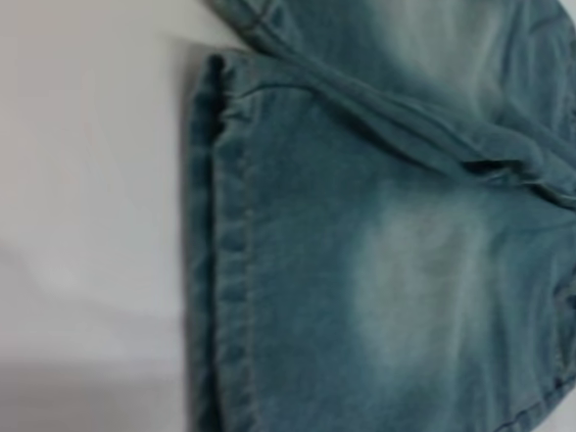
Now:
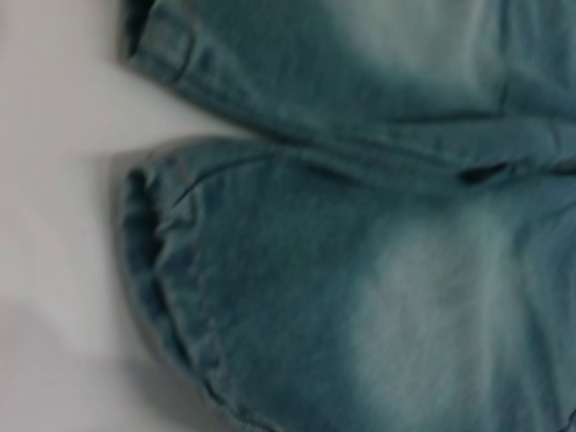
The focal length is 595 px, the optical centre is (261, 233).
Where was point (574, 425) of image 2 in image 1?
[519, 423]
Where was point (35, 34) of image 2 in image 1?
out of view
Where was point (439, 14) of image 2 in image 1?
[459, 33]
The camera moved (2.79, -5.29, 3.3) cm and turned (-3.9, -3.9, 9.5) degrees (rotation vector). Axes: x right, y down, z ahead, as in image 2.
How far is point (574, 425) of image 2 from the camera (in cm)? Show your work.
Same point in image 1: (519, 423)
Lens distortion: small
Corrected for the turn = (519, 423) rotated by (3.9, 3.9, -9.5) degrees = (589, 336)
Parallax in y = 336 - 425 = -89 px
Pixels from centre = 336 - 233 = 103 px
Depth = (focal length × move down - pixels from centre × move ahead) / parallax = (595 × (-5.29) - 103 × 3.3) / (-89) = (-3147.55 - 339.9) / (-89) = -3487.45 / (-89) = 39.2 cm
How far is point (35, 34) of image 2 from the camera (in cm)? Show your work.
Same point in image 1: out of view, so can't triangulate
Estimated depth ≈ 16.8 cm
